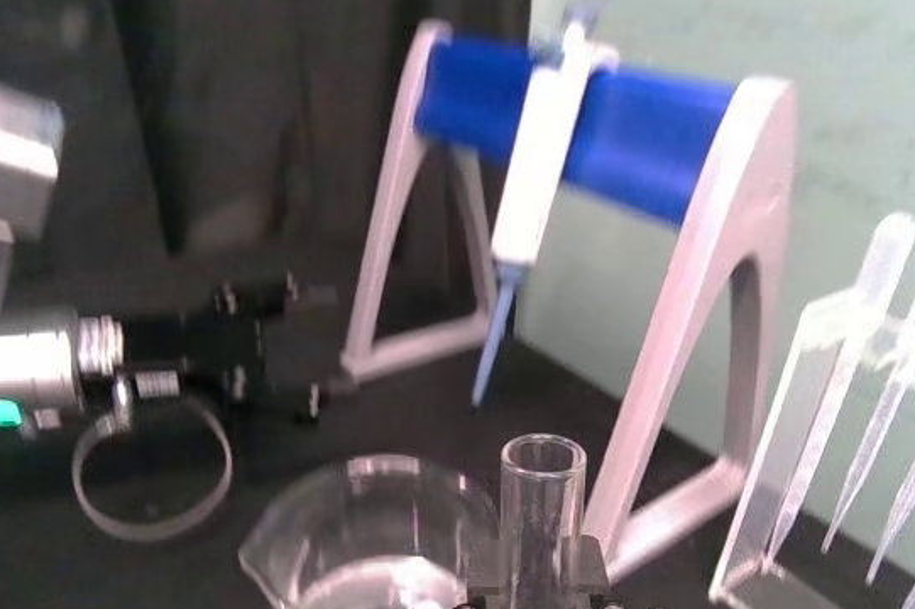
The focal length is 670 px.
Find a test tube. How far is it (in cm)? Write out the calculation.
Pixel: (542, 464)
Endpoints: (501, 564), (575, 564)
Size in the image = 575 - 501 = 74 px
Real size ≈ 1.6 cm
Depth = focal length * real size / size in the image = 670 * 1.6 / 74 = 14.5 cm
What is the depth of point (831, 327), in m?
0.298
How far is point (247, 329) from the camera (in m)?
0.403
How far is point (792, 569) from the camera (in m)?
0.417
